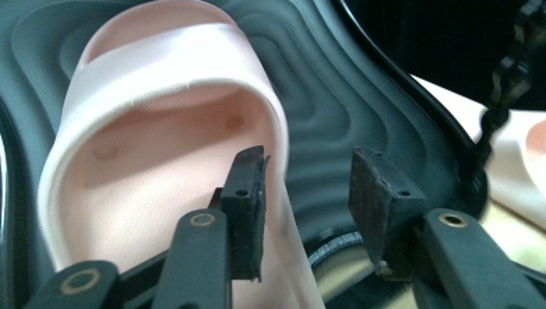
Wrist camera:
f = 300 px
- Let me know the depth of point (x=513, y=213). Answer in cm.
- 29.8 cm.
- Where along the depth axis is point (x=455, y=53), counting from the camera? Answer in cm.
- 119.8 cm.
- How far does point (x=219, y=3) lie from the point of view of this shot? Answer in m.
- 0.245 m.
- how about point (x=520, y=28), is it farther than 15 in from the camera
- No.
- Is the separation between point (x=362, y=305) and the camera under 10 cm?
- No.
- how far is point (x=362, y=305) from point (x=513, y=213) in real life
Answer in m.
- 0.193 m.
